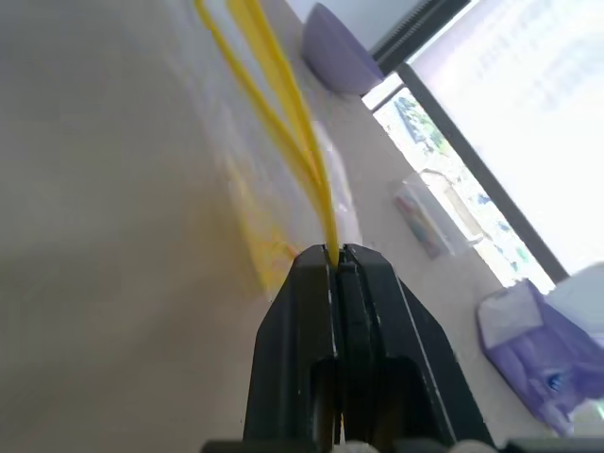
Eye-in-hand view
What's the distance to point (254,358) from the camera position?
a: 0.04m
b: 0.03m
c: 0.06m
c
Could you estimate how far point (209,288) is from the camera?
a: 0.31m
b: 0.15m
b
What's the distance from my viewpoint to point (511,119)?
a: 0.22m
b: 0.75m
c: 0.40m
b
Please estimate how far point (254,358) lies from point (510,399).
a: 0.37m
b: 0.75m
a
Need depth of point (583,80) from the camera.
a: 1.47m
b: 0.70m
b
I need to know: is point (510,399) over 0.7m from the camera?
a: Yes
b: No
b
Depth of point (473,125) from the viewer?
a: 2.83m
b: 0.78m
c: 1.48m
b
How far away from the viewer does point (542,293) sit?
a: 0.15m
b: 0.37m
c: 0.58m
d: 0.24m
b
